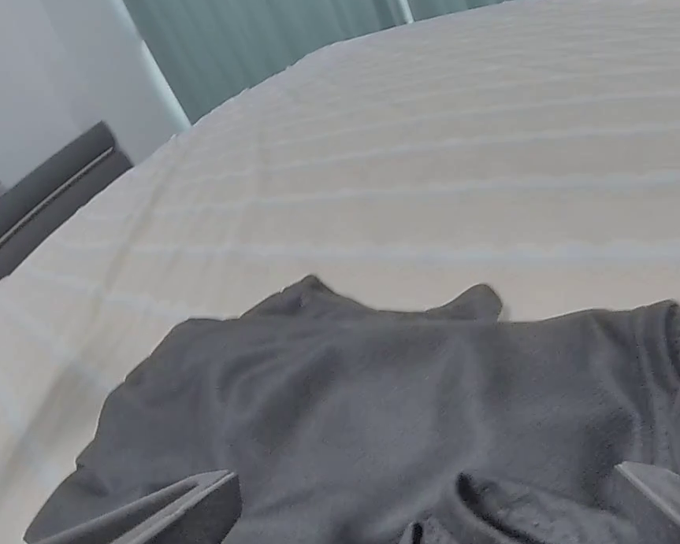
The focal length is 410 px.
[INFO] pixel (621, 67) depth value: 36 centimetres
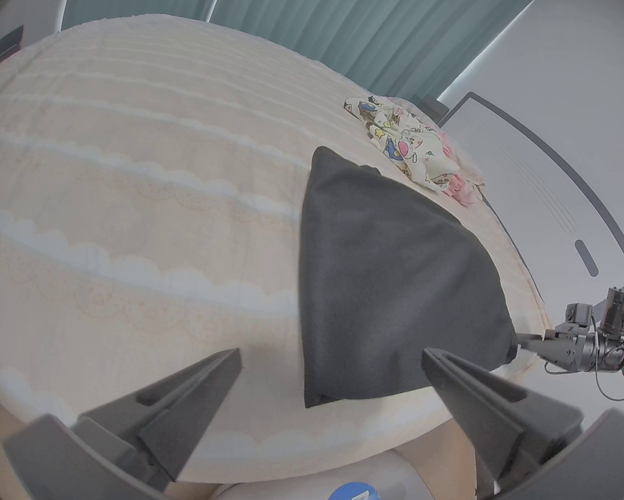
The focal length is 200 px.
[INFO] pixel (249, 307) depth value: 11 centimetres
